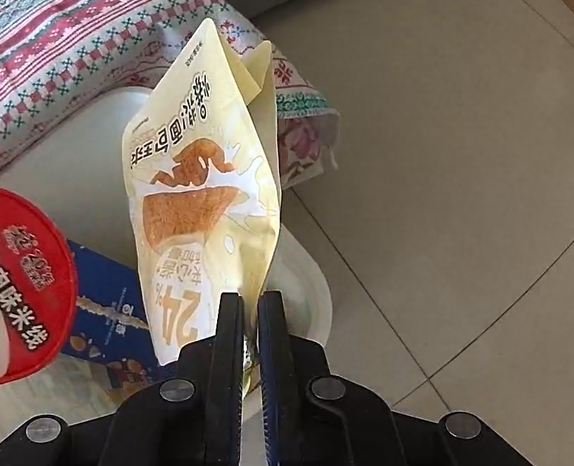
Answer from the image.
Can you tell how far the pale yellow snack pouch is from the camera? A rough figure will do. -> Around 16 centimetres
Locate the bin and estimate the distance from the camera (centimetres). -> (310, 297), 22 centimetres
